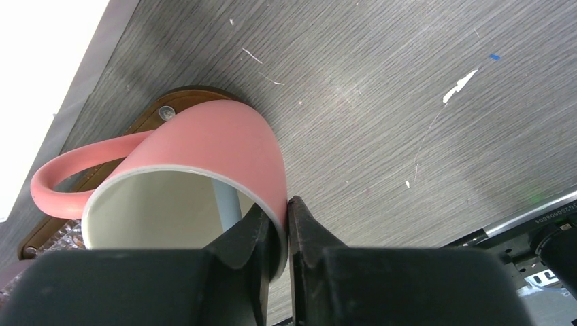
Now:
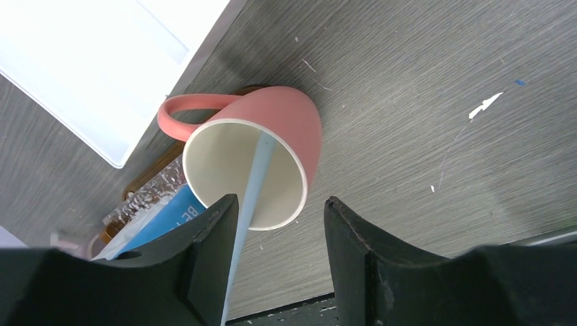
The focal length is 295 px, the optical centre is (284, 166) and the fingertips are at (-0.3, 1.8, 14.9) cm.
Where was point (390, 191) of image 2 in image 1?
[363, 193]
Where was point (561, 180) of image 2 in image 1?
[533, 157]
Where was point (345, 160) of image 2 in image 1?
[308, 167]
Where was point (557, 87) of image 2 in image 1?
[531, 59]
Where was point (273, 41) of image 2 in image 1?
[201, 27]
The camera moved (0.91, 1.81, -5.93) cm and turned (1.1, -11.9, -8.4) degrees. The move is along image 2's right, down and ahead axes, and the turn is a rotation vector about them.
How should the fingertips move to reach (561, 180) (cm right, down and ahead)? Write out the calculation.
Match in image 1: (533, 157)
Lens distortion: small
With the camera's turn undone = (533, 157) rotated by (-1.1, 11.9, 8.4) degrees = (660, 212)
Parallax in x = 660 - 561 = 99 px
Pixels from centre = 660 - 284 = 376 px
Depth = (focal length × move right - pixels from centre × move ahead) / parallax = (295 × 0.91 - 376 × (-5.93)) / 99 = (268.45 - (-2229.68)) / 99 = 2498.13 / 99 = 25.2 cm
Right of the camera ≈ 24.0 cm
Down from the camera ≈ 1.2 cm
From the fingertips = (right, down, depth) - fingertips = (24.0, 1.2, 25.2) - (-0.3, 1.8, 14.9) = (24.3, -0.6, 10.3) cm
Between the fingers? no
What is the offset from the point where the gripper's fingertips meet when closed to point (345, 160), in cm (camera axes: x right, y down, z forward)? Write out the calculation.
Match in image 1: (308, 167)
Lens distortion: small
With the camera's turn undone = (308, 167) rotated by (-1.1, 11.9, 8.4) degrees = (371, 181)
Parallax in x = 371 - 345 = 26 px
Pixels from centre = 371 - 284 = 87 px
Depth = (focal length × move right - pixels from centre × move ahead) / parallax = (295 × 0.91 - 87 × (-5.93)) / 26 = (268.45 - (-515.91)) / 26 = 784.36 / 26 = 30.2 cm
Right of the camera = (x - centre x) × depth / focal length = (345 - 284) × 30.2 / 295 = 6.2 cm
Down from the camera = (y - centre y) × depth / focal length = (160 - 166) × 30.2 / 295 = -0.6 cm
From the fingertips = (right, down, depth) - fingertips = (6.2, -0.6, 30.2) - (-0.3, 1.8, 14.9) = (6.5, -2.4, 15.3) cm
Between the fingers? no
